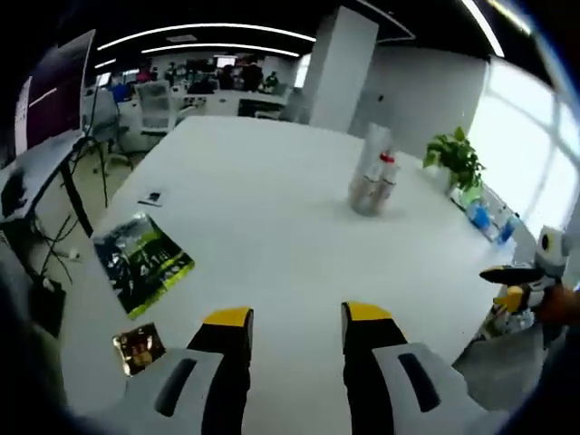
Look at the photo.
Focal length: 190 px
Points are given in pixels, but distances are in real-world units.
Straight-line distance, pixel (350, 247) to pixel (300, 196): 6.1 in.
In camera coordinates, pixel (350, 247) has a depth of 12.3 in.
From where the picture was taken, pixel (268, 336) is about 6.9 in away.
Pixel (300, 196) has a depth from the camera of 15.9 in.
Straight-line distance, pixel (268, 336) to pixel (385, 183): 14.2 in.
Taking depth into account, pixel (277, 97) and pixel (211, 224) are 112.2 in apart.
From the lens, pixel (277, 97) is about 97.5 in away.
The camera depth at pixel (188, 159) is 16.7 in.
